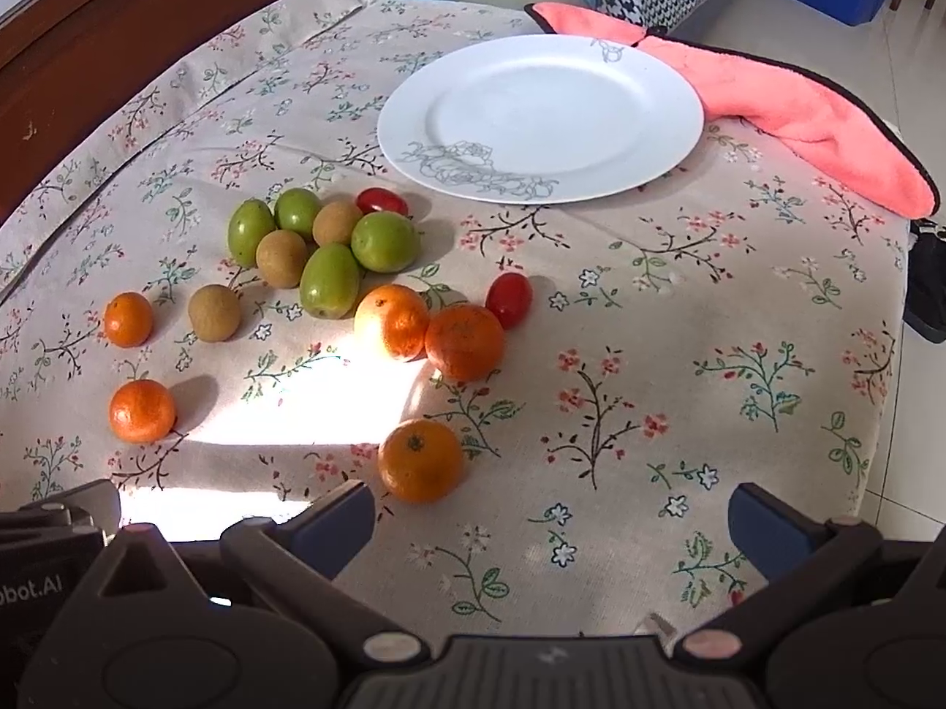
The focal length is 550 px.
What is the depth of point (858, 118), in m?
0.281
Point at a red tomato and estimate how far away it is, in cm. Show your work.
Position in the image: (512, 294)
Edges: (494, 281), (526, 313)
Size in the image = √((526 - 494)² + (313 - 281)²) = 45 px
True size ≈ 2.0 cm
Depth = focal length · true size / size in the image = 550 · 2.0 / 45 = 24.4 cm
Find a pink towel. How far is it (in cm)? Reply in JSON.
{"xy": [792, 103], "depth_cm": 30.4}
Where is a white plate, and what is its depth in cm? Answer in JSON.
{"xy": [520, 120], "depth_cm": 32.2}
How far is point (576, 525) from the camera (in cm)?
19.8
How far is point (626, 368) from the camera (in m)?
0.233
